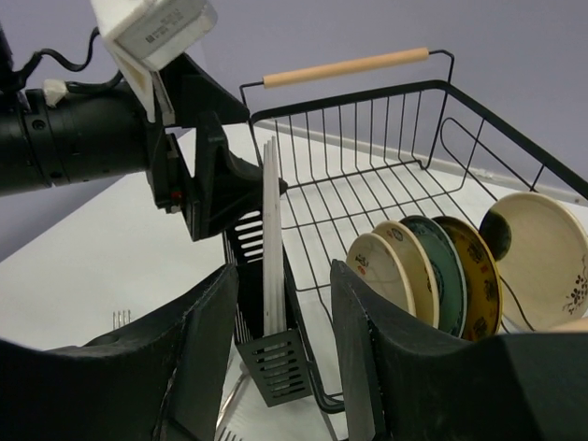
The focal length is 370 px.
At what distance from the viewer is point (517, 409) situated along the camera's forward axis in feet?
0.097

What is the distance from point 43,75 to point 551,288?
29.64 inches

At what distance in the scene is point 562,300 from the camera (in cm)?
36.2

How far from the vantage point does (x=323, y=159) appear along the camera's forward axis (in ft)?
2.264

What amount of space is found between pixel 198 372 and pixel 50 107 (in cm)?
19.1

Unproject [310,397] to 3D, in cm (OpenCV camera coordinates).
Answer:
(1.7, 18.4, 38.1)

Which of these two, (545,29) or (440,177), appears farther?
(440,177)

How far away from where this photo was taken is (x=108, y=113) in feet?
0.695

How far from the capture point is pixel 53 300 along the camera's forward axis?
510 millimetres

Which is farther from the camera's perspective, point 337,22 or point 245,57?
point 245,57

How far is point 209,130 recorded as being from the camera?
194 millimetres

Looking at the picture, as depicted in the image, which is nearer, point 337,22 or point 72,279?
point 72,279

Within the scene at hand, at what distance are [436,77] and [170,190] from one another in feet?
1.612

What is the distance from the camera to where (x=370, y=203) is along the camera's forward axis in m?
0.585

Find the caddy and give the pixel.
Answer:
(276, 371)

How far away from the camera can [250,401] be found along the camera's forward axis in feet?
1.258

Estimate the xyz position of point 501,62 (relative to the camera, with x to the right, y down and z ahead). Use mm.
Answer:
(293, -224, 517)

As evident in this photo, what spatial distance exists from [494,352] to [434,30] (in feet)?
2.016
